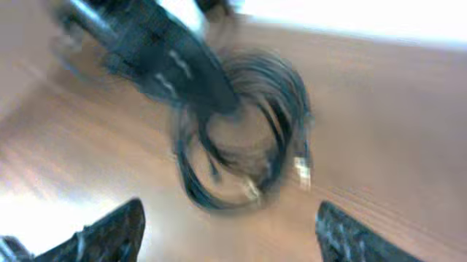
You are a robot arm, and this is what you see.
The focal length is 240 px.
1. how far the coil at x=248, y=131 from gripper fingers
(in cm)
approx. 36.8cm
